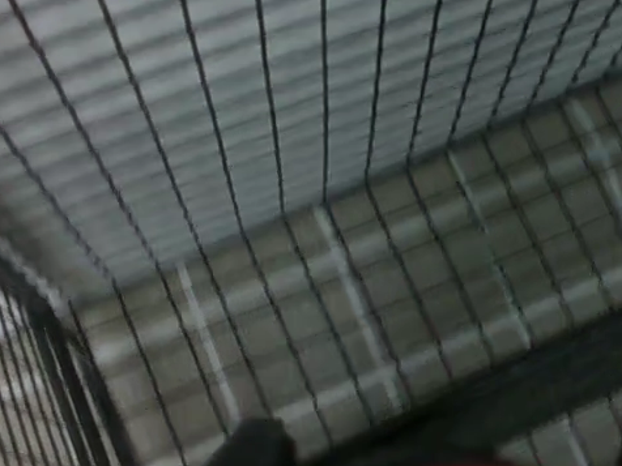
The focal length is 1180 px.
Of pixel (499, 218) and pixel (46, 183), which has the smaller depth?

pixel (46, 183)

Of pixel (213, 34) and pixel (435, 89), which has the smaller depth?

pixel (213, 34)

